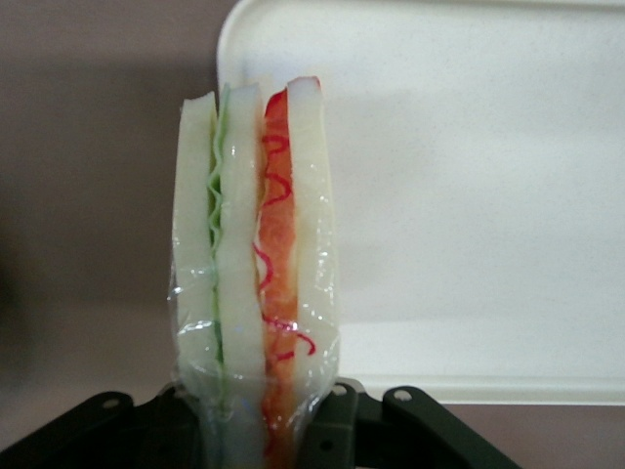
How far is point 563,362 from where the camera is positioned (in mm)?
289

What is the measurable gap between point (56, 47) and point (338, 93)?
0.138 metres

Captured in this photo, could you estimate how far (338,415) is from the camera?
4.06 inches

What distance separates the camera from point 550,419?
322 mm

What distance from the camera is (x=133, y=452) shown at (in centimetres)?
9.9

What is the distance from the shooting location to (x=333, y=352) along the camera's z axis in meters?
0.113

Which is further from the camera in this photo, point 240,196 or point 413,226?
point 413,226

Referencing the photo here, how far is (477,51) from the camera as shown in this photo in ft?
0.601

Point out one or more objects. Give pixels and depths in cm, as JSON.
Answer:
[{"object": "tray", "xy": [459, 205], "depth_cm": 22.3}, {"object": "sandwich", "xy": [256, 254], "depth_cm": 11.3}]

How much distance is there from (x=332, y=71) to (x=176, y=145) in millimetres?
92

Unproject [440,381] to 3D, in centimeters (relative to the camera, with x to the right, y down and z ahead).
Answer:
(9.8, 11.0, 29.3)

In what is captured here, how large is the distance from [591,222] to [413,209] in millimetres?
112

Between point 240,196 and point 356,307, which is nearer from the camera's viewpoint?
point 240,196

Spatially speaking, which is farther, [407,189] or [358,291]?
[358,291]

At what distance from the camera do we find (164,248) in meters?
0.237

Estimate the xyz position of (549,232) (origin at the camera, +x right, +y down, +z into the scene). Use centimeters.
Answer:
(14.5, -0.5, 23.4)

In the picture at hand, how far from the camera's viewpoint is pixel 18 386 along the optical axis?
29.4 centimetres

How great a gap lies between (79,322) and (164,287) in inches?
2.83
